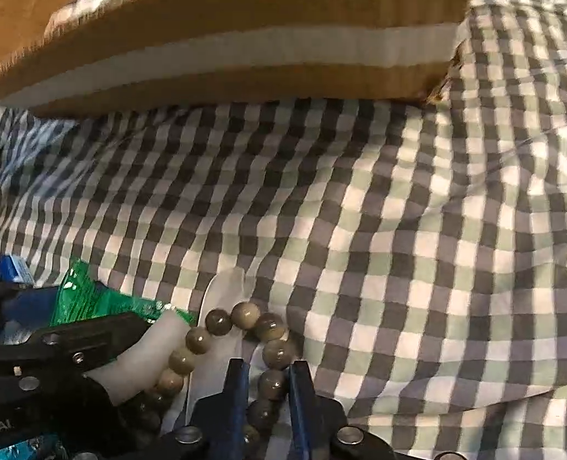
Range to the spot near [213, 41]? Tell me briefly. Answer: That's 0.114 m.
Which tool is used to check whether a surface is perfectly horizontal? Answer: A spirit level.
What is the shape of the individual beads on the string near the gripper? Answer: Round, like small spheres.
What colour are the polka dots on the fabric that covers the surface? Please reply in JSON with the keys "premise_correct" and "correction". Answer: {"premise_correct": false, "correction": "The fabric has a checked pattern, not polka dots."}
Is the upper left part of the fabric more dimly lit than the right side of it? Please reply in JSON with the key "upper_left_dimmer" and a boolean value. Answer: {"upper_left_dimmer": true}
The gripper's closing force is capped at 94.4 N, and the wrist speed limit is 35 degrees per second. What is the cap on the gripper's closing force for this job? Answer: 94.4 N
